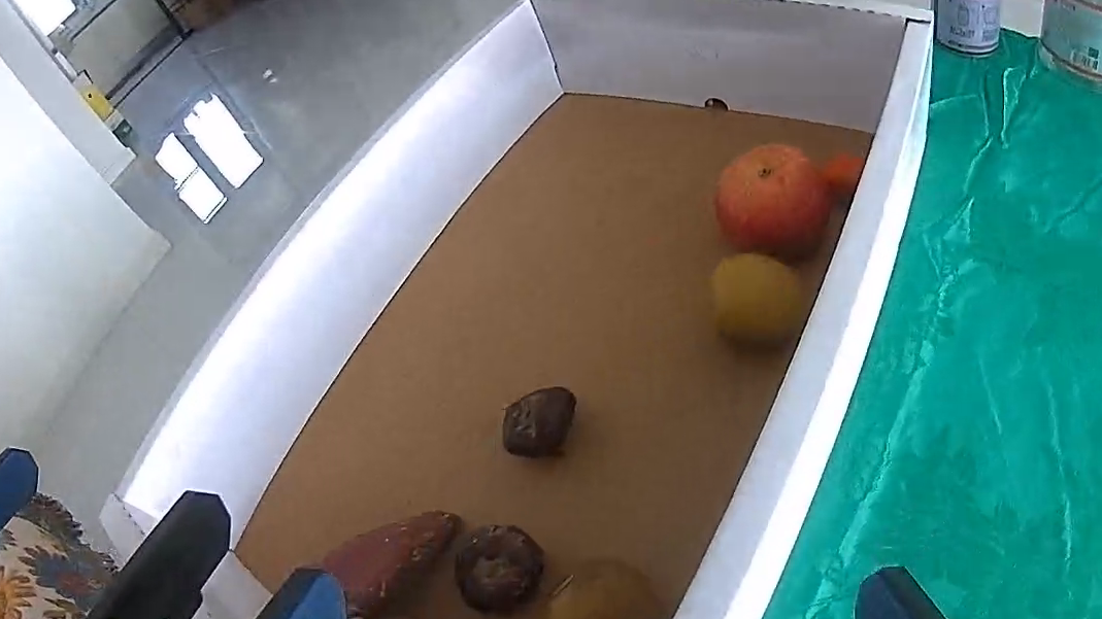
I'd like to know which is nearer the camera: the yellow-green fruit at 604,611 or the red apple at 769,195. the yellow-green fruit
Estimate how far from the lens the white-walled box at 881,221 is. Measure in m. ~0.215 m
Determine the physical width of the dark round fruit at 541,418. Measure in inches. ~1.4 in
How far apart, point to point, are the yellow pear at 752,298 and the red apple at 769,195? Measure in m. ~0.056 m
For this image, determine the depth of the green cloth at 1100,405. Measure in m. ~0.244 m
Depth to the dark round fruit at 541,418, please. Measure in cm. ~29.8 cm
